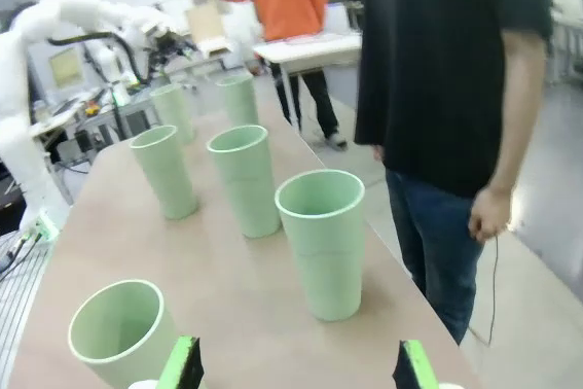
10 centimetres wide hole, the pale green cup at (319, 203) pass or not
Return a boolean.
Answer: true
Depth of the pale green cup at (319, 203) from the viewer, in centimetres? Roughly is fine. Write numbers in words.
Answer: forty-one centimetres
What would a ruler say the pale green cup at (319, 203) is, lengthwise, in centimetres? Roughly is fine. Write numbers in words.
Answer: eighteen centimetres
